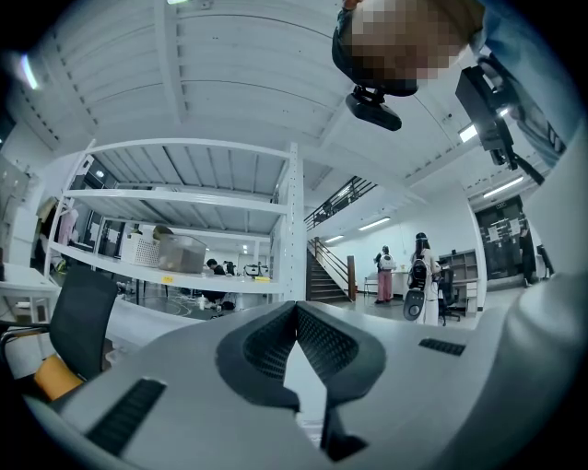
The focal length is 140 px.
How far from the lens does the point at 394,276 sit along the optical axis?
3182 millimetres

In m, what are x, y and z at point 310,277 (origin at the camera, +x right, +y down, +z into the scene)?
(0.390, 1.042, 3.279)

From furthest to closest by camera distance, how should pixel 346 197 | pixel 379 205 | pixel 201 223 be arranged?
pixel 346 197
pixel 379 205
pixel 201 223

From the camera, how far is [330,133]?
146.1 centimetres

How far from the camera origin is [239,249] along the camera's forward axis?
6.032 metres

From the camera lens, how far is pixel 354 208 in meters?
3.814

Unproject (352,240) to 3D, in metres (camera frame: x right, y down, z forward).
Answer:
(2.270, 0.197, 5.166)

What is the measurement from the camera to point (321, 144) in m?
1.664

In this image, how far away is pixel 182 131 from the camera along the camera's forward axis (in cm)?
125.0

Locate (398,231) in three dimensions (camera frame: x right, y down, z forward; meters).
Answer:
(3.052, -0.098, 3.513)

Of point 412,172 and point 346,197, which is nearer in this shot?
point 412,172

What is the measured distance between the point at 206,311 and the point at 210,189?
2.111 metres

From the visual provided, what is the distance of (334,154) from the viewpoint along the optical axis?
1780 mm

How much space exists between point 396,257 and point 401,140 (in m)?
3.127

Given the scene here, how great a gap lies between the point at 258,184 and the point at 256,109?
1061 millimetres

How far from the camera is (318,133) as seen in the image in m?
1.656

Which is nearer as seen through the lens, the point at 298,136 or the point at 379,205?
the point at 298,136

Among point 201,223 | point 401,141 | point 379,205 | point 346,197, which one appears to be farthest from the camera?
point 346,197

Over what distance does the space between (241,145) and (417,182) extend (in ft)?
9.863

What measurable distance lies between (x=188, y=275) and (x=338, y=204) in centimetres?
492.0

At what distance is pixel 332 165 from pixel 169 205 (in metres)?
2.004

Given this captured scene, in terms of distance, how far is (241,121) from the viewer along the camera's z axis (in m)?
1.464

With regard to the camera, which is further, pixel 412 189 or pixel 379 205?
pixel 379 205
